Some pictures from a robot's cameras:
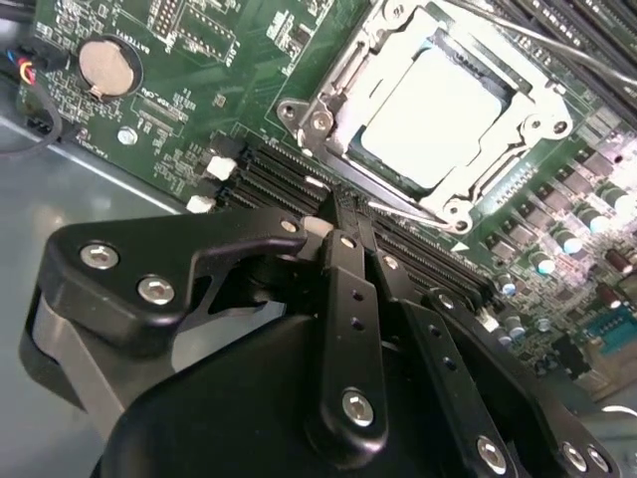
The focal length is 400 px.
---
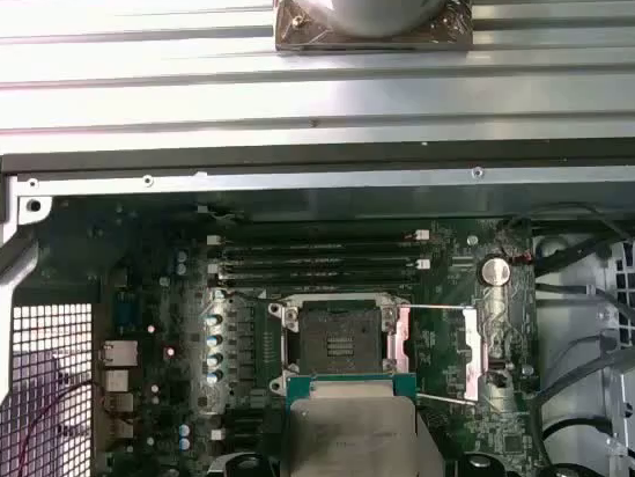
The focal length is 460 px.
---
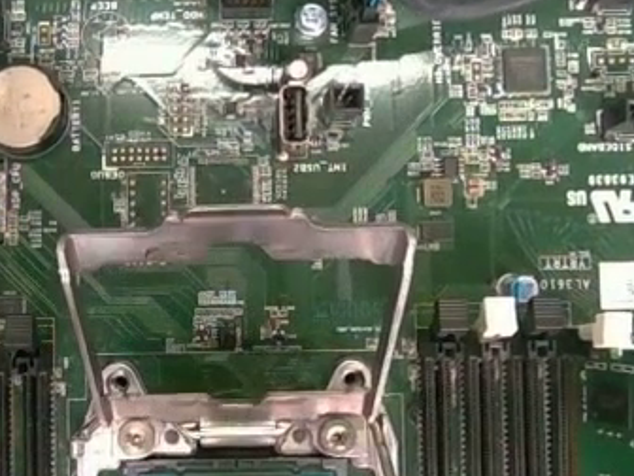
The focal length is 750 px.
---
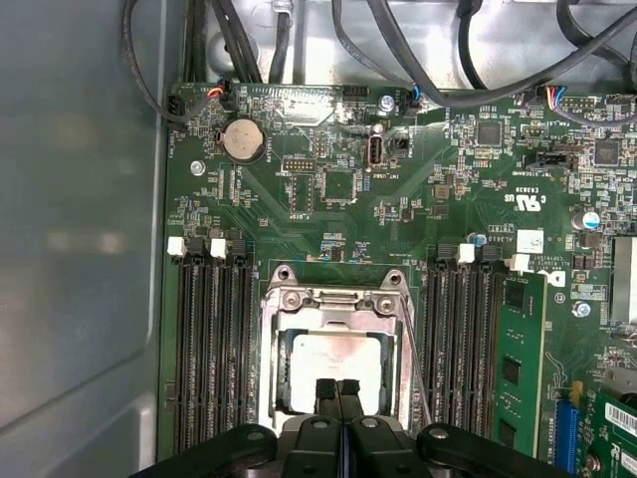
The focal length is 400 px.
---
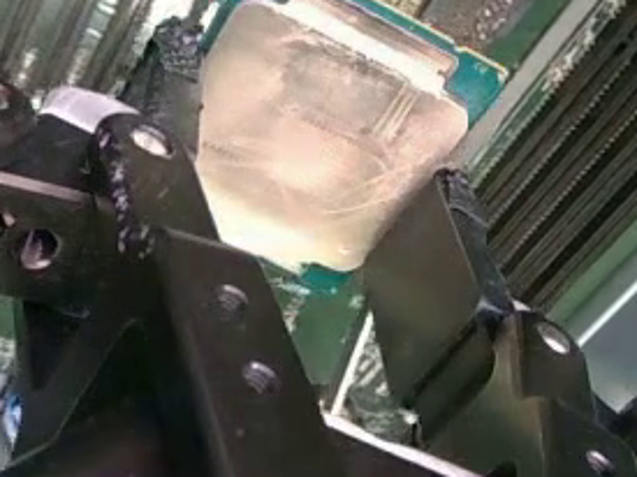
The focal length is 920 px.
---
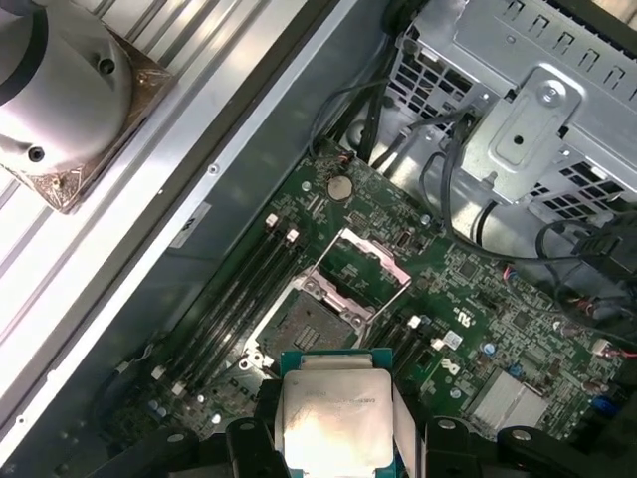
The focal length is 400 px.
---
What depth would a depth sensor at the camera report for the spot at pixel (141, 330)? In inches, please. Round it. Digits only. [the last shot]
11
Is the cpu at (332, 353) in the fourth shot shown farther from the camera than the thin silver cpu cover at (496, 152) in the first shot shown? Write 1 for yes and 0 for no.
1
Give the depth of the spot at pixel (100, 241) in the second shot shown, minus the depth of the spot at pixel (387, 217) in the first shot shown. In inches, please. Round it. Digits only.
3
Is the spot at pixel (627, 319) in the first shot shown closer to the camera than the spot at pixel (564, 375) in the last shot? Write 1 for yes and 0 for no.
1
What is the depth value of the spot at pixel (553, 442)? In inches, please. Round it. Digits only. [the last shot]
4
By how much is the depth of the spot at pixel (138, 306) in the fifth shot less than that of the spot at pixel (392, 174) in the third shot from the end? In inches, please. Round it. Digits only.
4
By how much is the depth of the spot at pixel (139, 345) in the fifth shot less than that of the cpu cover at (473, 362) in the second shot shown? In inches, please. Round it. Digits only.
8
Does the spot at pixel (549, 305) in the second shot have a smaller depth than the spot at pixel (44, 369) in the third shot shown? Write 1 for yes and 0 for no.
0
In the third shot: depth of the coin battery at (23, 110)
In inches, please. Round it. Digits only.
7
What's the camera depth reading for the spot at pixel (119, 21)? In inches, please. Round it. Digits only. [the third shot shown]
7
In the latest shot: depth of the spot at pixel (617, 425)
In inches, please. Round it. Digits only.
11
